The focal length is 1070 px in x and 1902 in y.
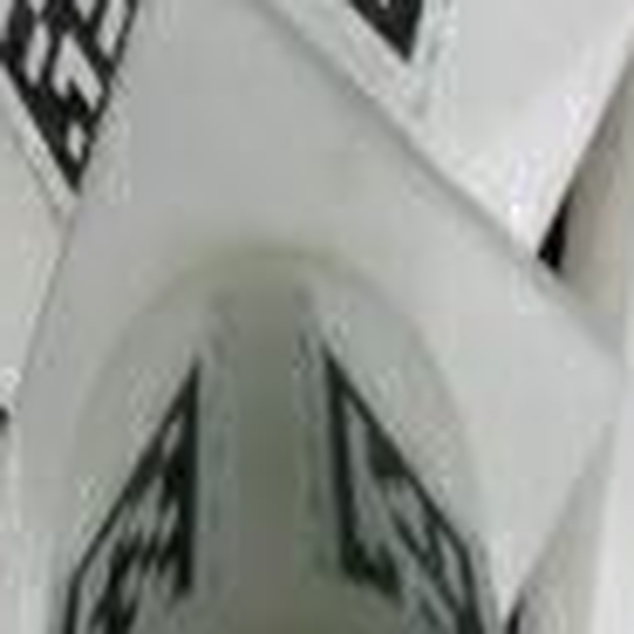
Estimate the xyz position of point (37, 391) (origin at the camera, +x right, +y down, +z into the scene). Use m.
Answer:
(-0.034, 0.005, 0.127)

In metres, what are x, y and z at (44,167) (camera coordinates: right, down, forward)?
(-0.035, -0.011, 0.137)

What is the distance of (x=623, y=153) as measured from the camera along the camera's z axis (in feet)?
0.553

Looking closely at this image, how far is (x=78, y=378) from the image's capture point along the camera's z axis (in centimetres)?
12.6

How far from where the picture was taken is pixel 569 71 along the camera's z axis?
0.137 meters

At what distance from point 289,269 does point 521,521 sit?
3.7 centimetres

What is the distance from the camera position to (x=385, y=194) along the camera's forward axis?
4.93 inches

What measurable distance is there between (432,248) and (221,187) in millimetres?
25

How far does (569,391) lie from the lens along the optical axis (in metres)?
0.131

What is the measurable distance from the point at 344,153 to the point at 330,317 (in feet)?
0.067

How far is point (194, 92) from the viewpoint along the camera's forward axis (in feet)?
0.400

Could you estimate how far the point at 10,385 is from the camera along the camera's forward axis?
139 millimetres

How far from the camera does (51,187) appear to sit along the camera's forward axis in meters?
0.137

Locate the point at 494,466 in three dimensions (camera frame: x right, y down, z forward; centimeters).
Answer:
(2.1, 1.0, 13.1)

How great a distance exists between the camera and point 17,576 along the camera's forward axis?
129mm

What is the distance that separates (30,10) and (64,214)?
0.015m
